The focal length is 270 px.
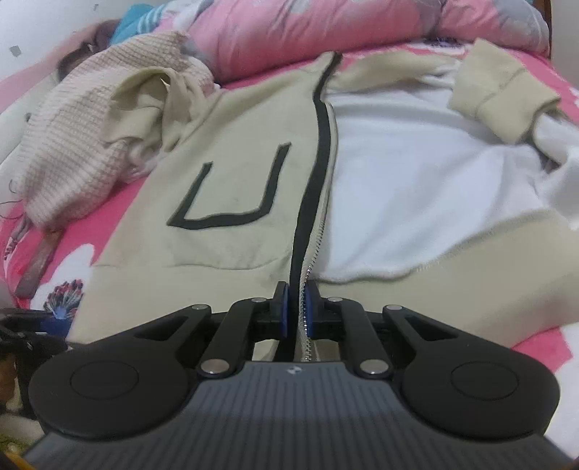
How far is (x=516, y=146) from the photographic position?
170 millimetres

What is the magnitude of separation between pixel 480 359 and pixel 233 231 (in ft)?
0.606

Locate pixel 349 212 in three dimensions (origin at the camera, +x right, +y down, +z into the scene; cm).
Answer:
(3.9, -1.6, 18.6)

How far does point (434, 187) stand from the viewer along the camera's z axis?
0.174 m

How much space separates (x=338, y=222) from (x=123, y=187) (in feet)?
1.123

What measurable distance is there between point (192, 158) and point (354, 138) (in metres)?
0.204

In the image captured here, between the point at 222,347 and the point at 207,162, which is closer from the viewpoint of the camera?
the point at 222,347

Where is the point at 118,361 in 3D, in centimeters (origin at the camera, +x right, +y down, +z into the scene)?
(-4.5, 3.2, 5.3)

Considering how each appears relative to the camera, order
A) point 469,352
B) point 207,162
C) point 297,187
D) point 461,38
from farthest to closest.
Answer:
1. point 461,38
2. point 207,162
3. point 297,187
4. point 469,352

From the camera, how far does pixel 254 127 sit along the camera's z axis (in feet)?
1.057

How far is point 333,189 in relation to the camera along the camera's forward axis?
20.8 centimetres

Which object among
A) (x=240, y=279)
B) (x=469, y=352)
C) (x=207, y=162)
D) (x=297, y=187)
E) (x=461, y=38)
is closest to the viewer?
(x=469, y=352)

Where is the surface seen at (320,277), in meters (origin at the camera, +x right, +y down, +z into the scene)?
(0.015, 0.024, 0.154)

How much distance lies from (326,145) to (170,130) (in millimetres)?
293

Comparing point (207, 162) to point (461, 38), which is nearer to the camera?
point (207, 162)

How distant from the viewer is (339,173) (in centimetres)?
22.0

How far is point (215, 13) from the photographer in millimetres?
498

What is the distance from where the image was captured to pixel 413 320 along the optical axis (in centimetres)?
8.1

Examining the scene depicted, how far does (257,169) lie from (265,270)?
131 millimetres

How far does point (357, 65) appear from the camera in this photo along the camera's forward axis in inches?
12.53

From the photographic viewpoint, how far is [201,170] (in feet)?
0.987

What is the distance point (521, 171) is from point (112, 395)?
248 millimetres
